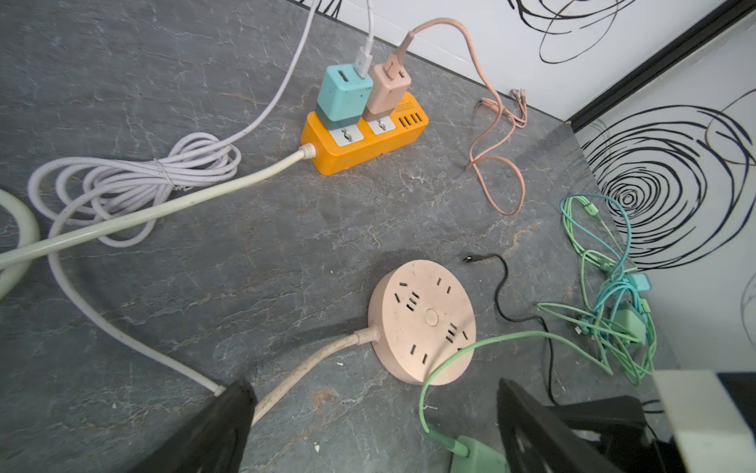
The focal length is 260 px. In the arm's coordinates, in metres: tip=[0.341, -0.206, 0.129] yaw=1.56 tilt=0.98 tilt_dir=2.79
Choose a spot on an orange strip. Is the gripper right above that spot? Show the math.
Orange strip: at (364, 138)
Going straight down, the gripper lands at: (297, 382)
Error right in the picture ≈ 0.037 m
Error up in the picture ≈ 0.209 m
Picture right, in the arm's axes = (cos(yaw), sin(yaw)) = (cos(1.56), sin(1.56)) = (0.011, 1.000)
Picture up, in the arm's axes = (-sin(yaw), cos(yaw)) = (-1.000, 0.011)
Move = error right × picture right + error up × picture up = 0.037 × (0.011, 1.000) + 0.209 × (-1.000, 0.011) = (-0.209, 0.039) m
New position = tip + move = (0.341, -0.206) + (-0.209, 0.039) = (0.132, -0.167) m
Distance to move = √((-0.209)² + 0.039²) = 0.213 m
Lined up (within 0.02 m)? 0.213 ≥ 0.02, so no
